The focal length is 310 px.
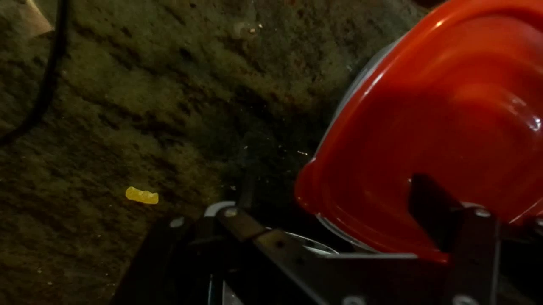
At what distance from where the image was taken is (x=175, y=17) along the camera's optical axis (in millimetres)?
219

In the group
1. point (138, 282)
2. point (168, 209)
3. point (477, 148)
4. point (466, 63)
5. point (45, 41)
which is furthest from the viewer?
point (168, 209)

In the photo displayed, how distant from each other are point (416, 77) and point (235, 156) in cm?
16.9

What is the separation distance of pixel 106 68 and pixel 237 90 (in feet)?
0.325

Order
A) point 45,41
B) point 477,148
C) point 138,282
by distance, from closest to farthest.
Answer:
1. point 138,282
2. point 477,148
3. point 45,41

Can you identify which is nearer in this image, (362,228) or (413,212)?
(413,212)

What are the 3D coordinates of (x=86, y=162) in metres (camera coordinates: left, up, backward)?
(0.167, -0.008, -0.278)

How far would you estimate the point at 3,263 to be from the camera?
0.340 meters

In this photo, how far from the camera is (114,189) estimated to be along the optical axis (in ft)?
0.967

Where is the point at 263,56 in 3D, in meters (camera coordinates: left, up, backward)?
(0.008, 0.074, -0.235)

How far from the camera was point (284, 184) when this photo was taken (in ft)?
0.983

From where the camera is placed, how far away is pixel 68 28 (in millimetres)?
220

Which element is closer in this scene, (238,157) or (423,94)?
(423,94)

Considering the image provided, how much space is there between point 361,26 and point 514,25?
10.0 centimetres

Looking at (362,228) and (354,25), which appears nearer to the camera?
(362,228)

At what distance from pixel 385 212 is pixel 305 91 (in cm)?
11.2

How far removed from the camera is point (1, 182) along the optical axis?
0.935ft

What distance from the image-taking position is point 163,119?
0.259 m

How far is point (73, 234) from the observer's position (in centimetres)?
32.2

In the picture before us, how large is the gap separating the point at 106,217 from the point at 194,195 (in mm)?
93

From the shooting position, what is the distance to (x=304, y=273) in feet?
0.261

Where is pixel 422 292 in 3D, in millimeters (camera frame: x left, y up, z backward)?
(-39, -36, -82)

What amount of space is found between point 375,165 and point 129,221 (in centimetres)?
25.3
